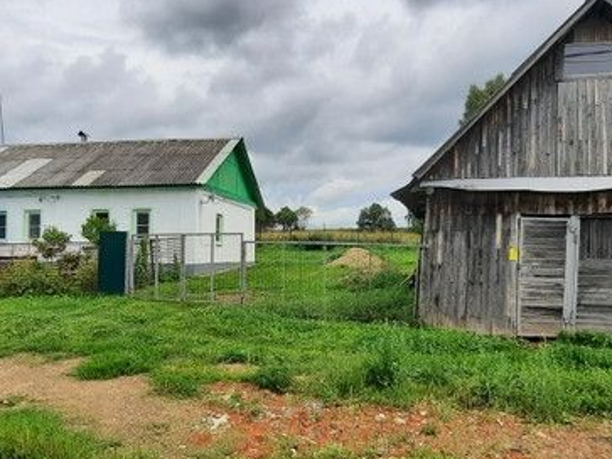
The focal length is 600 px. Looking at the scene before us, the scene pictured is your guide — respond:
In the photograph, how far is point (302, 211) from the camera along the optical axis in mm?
68273

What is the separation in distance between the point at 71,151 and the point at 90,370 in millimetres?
22054

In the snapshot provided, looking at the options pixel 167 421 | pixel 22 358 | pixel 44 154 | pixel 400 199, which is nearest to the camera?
pixel 167 421

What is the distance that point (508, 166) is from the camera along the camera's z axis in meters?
11.2

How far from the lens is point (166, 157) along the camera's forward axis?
24.7 meters

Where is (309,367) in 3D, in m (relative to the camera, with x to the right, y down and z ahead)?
(0.05, 1.73, 7.50)

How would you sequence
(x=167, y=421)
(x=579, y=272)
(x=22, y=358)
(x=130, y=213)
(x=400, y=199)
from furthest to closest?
(x=130, y=213), (x=400, y=199), (x=579, y=272), (x=22, y=358), (x=167, y=421)

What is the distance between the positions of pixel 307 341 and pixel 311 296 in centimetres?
430

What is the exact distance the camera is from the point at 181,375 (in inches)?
284

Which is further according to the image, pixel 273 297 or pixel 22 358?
pixel 273 297

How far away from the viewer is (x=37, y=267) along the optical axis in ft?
54.1

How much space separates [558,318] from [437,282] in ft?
7.51

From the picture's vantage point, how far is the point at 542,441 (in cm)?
521

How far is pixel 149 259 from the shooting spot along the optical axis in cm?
1698

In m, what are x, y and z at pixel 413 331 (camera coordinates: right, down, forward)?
(1.86, 1.75, 10.19)

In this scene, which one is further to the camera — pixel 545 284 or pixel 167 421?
pixel 545 284

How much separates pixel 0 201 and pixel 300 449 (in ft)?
76.7

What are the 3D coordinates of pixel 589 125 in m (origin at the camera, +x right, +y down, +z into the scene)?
(5.17, -1.88, 10.81)

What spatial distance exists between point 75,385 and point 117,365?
0.69 metres

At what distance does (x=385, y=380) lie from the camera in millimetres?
6751

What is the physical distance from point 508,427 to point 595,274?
20.7 ft

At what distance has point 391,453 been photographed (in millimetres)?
4945

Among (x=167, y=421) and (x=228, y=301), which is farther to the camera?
(x=228, y=301)
